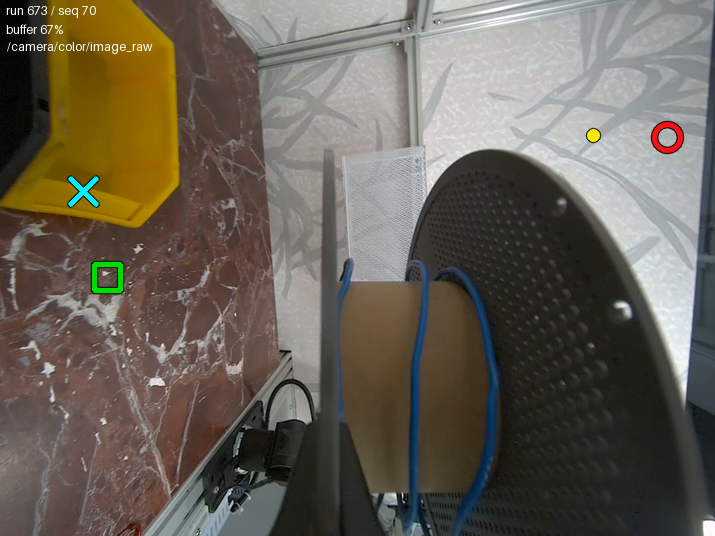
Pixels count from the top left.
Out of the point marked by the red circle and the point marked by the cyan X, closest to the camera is the point marked by the cyan X.
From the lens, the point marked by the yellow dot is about 712 millimetres away.
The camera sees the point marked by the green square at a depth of 295 millimetres.
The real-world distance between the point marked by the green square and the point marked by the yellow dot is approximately 928 millimetres.
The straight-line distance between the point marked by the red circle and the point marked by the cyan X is 1013 millimetres.
